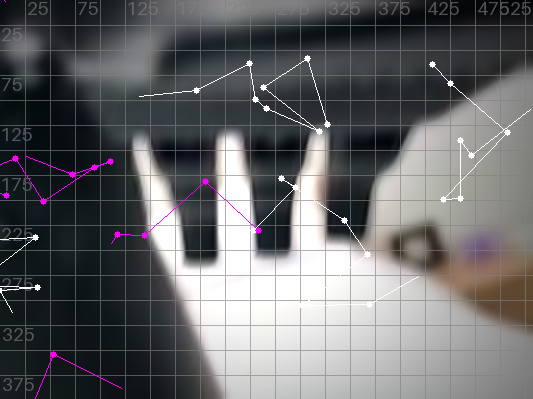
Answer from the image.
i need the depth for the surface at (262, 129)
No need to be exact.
9 centimetres
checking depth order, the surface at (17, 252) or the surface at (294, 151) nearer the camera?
the surface at (17, 252)
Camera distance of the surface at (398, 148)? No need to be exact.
13 centimetres
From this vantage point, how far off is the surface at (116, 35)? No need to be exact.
5 centimetres
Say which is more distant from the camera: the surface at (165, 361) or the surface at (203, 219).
the surface at (203, 219)
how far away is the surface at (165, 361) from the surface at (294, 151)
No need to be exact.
7 centimetres
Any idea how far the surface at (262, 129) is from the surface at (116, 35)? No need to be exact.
3 centimetres
